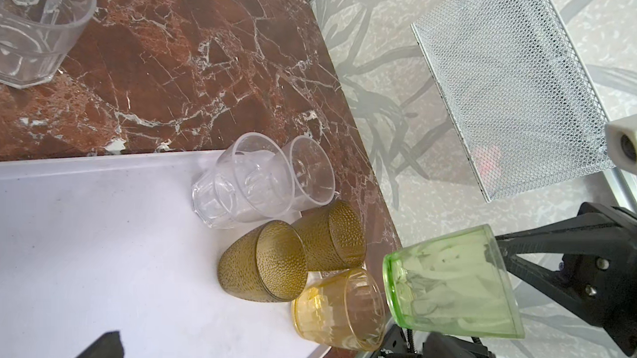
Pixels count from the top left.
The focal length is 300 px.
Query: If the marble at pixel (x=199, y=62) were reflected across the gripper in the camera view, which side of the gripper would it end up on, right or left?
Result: Right.
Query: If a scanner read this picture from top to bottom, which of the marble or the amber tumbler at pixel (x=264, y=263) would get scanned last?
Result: The amber tumbler.
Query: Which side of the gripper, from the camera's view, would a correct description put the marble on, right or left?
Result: Left.
